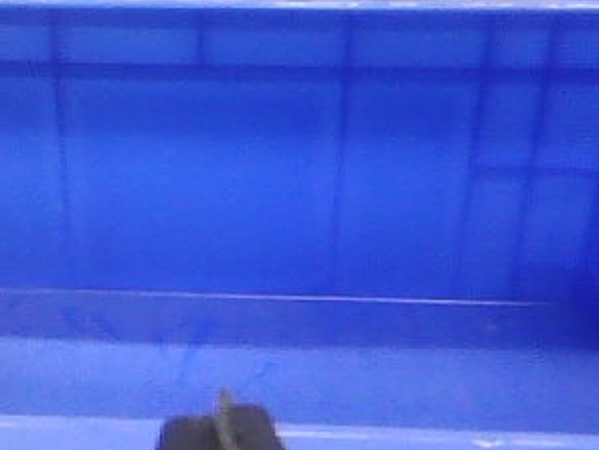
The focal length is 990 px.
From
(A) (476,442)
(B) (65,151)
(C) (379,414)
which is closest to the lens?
(A) (476,442)

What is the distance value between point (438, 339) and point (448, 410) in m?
0.055

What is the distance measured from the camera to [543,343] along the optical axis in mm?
514

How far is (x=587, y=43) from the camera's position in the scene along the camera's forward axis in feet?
1.580

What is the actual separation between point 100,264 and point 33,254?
0.117ft

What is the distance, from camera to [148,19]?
461 millimetres

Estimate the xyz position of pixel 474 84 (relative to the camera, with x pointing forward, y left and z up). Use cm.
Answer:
(48.7, -8.3, 6.7)

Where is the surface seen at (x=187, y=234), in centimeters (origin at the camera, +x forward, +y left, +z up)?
(51.3, 5.8, -0.5)

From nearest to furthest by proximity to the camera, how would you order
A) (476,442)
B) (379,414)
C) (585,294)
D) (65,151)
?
(476,442), (379,414), (65,151), (585,294)

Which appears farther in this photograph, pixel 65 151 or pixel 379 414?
pixel 65 151

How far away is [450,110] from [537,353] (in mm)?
127

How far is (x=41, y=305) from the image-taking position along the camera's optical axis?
0.514 meters

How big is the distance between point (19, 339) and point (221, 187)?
0.416 ft

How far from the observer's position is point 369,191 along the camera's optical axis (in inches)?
20.04

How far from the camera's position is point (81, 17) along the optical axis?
458mm

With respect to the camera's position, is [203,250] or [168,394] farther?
[203,250]

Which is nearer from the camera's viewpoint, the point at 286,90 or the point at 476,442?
the point at 476,442

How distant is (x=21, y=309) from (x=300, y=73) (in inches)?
7.43

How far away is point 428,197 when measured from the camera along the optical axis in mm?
512

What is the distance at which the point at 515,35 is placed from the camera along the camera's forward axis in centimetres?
47.8

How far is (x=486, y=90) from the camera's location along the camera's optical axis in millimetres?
489

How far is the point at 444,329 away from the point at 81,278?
19.0 cm

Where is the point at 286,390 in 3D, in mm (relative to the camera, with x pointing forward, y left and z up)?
(467, 6, -77)
